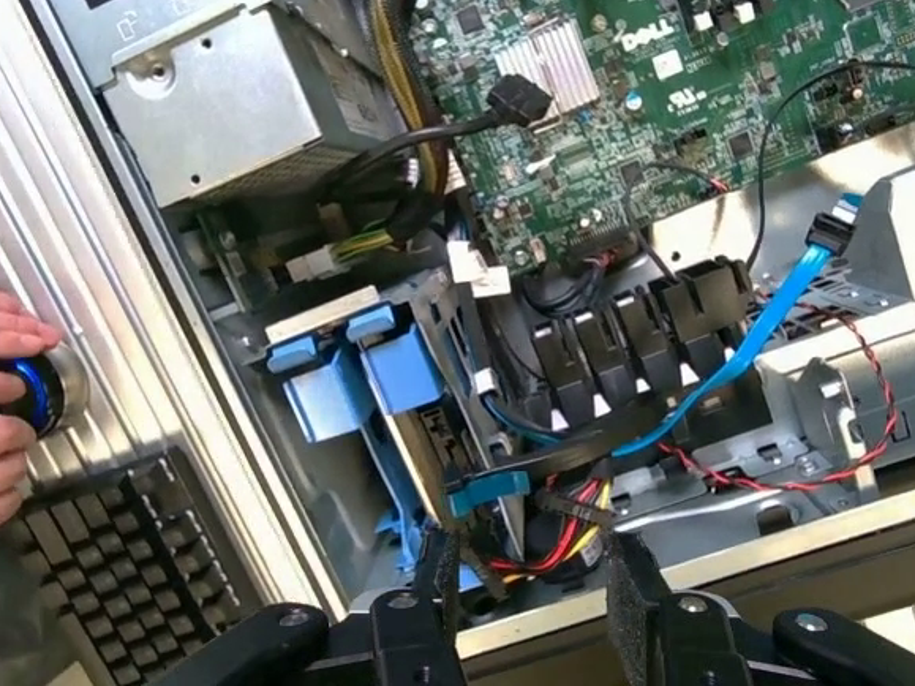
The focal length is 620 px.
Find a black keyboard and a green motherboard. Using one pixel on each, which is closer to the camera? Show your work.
Black keyboard: pixel (128, 552), depth ~ 39.8 cm
Green motherboard: pixel (674, 92), depth ~ 32.9 cm
Comparison: 32.9 < 39.8
Answer: green motherboard
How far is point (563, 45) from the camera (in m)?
0.319
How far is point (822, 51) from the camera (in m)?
0.320
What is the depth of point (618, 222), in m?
0.344
